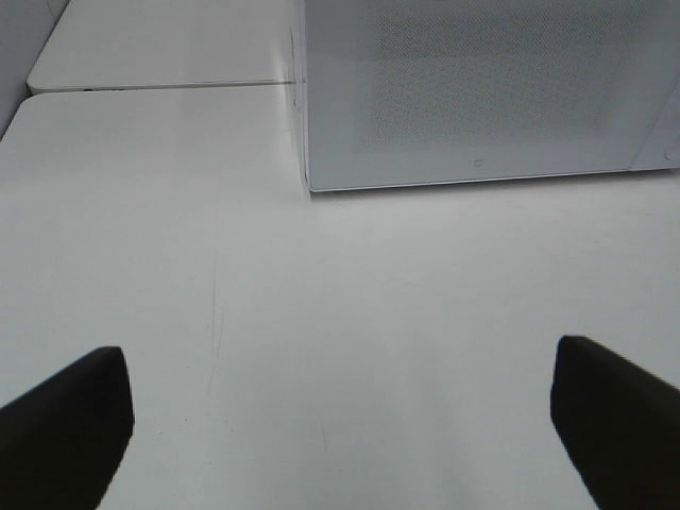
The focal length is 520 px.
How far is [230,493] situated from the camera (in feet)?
1.15

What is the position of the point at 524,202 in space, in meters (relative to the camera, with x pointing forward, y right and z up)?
(0.552, 0.195, 0.031)

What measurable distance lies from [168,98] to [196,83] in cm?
4.6

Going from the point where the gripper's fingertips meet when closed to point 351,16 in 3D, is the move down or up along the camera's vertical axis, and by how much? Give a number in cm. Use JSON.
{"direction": "up", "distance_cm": 19.8}

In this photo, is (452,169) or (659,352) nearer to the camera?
(659,352)

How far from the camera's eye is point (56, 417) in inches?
3.60

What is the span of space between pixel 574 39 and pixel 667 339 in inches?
10.35

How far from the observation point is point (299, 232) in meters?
0.52

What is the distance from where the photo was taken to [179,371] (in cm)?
41.3

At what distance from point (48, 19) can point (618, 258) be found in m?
0.83

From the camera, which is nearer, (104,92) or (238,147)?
(238,147)

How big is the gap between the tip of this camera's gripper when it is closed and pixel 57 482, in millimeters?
58

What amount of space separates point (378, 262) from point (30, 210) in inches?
14.04

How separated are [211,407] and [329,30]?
30.0 centimetres

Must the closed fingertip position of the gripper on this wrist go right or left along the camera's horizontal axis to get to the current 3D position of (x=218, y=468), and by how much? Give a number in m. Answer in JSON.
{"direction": "left", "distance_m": 0.082}

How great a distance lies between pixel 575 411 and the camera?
0.11m

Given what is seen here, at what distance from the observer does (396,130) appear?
0.49 m

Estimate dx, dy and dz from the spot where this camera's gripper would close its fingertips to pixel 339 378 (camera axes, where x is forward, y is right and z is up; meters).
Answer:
(0.289, 0.001, -0.083)

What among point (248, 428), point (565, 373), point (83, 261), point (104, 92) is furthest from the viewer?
point (104, 92)

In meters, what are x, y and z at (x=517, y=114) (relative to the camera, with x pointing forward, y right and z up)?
(0.499, 0.170, 0.111)

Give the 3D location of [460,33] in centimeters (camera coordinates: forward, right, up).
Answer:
(43.3, 10.0, 16.3)

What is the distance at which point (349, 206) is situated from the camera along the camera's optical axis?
546mm

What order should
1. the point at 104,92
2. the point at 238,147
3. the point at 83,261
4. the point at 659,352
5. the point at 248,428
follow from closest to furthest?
the point at 248,428, the point at 659,352, the point at 83,261, the point at 238,147, the point at 104,92

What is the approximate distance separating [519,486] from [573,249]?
0.24 meters

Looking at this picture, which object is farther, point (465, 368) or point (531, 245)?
point (531, 245)

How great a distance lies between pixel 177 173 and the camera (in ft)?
1.90

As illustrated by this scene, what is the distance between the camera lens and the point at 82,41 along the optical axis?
0.78m
